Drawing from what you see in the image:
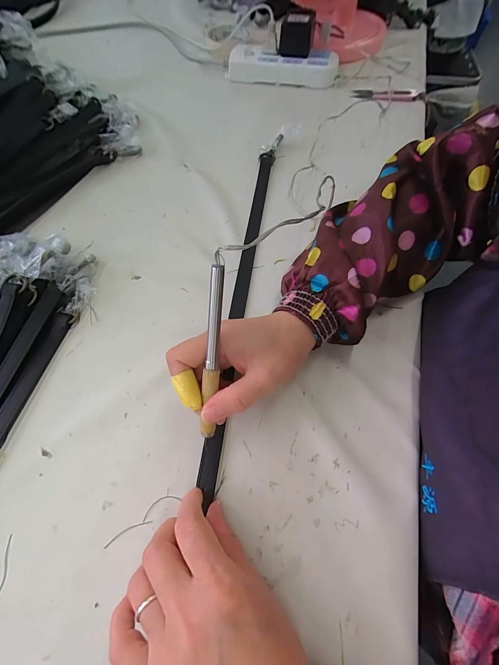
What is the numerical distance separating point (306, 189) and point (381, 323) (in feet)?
0.686

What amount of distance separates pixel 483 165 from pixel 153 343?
0.317 meters

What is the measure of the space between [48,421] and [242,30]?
0.750 m

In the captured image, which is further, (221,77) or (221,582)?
(221,77)

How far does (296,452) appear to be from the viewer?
0.815 feet

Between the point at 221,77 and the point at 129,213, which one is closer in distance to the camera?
the point at 129,213

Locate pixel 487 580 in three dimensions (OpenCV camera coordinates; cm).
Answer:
(13.4, 14.0, 16.9)

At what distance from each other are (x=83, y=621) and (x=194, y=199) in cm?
40.7

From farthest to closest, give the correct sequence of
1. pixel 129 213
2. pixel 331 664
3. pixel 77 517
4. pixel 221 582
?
pixel 129 213 → pixel 77 517 → pixel 331 664 → pixel 221 582

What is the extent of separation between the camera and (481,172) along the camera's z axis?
0.238 meters

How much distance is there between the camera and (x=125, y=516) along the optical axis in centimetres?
23.0

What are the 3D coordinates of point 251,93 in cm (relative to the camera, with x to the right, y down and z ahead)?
(0.4, -42.5, 53.6)

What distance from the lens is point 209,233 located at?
0.363 m

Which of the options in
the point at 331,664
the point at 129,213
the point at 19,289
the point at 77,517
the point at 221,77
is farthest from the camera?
the point at 221,77

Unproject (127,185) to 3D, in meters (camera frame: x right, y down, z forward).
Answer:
(-0.164, -0.198, 0.405)

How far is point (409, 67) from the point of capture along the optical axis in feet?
1.706

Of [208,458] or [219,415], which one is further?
[208,458]

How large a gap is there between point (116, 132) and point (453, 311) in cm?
47.9

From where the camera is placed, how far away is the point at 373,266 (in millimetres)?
257

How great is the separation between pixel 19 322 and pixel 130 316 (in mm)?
100

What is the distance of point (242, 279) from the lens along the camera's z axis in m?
0.345

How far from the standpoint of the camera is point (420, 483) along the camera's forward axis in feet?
0.758

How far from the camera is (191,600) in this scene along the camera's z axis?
0.527 ft
